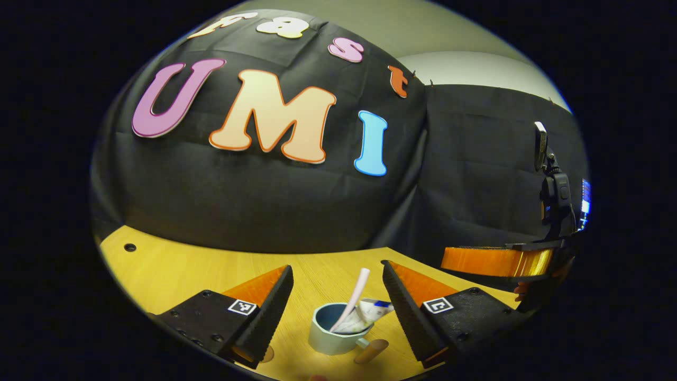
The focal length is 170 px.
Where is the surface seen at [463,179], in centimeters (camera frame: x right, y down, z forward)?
(57.8, -8.8, 62.8)

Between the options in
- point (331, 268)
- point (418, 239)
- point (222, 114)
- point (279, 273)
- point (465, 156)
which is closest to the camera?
point (279, 273)

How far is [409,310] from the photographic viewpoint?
0.069 metres

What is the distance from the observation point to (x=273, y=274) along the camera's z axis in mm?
114

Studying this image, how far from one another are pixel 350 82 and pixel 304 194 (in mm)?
532

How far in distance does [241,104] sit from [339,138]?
0.340m

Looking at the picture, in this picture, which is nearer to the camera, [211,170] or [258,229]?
[211,170]

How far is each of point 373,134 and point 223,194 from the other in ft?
1.852

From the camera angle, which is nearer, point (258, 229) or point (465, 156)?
point (258, 229)

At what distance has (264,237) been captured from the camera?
45.2 cm

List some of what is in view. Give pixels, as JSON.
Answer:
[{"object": "white toothpaste tube", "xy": [369, 310]}, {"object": "small brown disc", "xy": [268, 354]}, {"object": "pink-white toothbrush", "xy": [360, 283]}, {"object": "stand", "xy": [552, 180]}, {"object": "pale blue-green cup", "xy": [330, 338]}, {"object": "wooden desktop", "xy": [185, 270]}]

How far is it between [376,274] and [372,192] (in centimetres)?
34.7

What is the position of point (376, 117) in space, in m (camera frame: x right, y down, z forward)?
(0.152, -0.362, 0.609)

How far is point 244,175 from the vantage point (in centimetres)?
39.9

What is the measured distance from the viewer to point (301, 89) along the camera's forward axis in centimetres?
43.5

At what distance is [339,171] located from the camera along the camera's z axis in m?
0.557

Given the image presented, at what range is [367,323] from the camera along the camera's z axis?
12.7 cm

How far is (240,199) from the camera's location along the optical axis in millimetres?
403
